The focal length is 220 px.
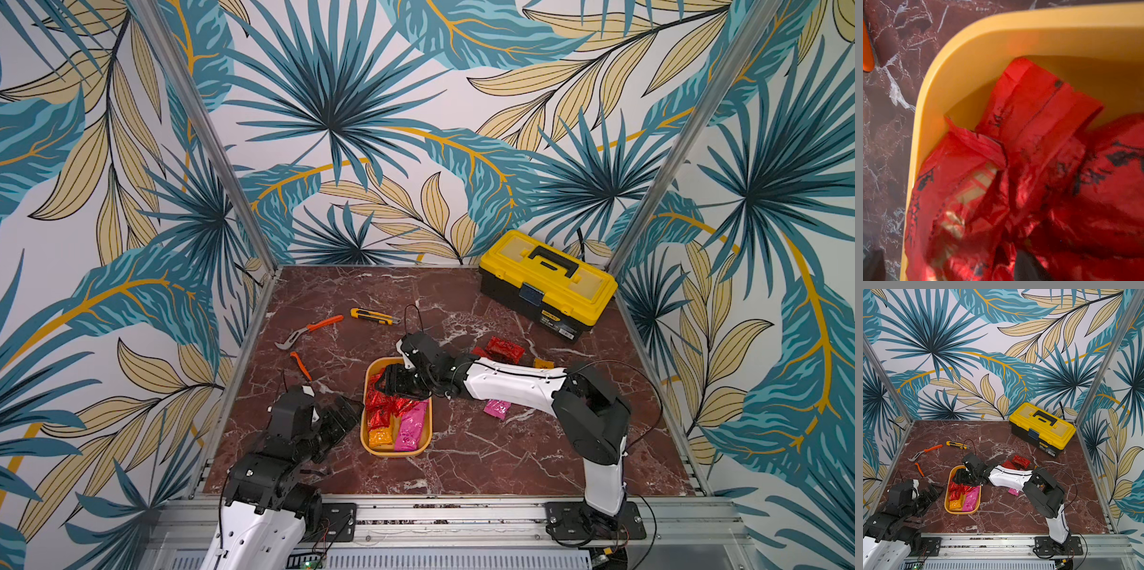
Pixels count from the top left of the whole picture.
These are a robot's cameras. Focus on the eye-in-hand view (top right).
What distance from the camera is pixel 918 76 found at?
0.207m

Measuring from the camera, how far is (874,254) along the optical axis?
0.080m

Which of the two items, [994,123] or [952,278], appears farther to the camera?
[994,123]

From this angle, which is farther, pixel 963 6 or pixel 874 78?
pixel 874 78

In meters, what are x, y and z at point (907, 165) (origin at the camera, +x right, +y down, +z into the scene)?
(-0.106, 0.026, 0.233)

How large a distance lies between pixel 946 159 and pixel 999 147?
0.105 feet

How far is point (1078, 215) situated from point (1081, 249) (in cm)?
1.3

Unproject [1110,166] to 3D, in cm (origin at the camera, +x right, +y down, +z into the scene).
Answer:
(4.2, 1.0, 10.6)

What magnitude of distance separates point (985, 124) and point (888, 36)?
0.185 metres

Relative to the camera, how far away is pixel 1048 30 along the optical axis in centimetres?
8.4

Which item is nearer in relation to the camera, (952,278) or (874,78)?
(952,278)

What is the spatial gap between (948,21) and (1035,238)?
6.45 inches

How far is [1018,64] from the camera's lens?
0.397 ft

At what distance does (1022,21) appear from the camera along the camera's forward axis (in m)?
0.084

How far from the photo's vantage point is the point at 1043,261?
0.358 feet

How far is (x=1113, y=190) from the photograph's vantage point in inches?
4.16

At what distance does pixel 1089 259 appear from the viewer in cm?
10.3

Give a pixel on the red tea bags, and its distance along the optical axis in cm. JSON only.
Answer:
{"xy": [1118, 196], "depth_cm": 10.5}
